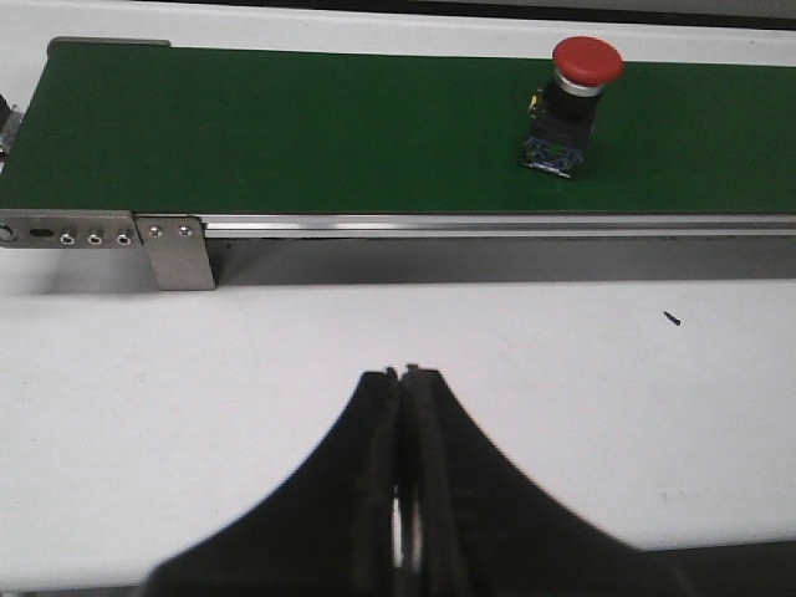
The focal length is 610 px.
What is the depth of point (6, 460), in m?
0.31
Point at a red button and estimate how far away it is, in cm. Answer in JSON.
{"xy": [587, 61], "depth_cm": 34.3}
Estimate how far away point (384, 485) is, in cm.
7.8
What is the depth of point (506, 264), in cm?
42.3
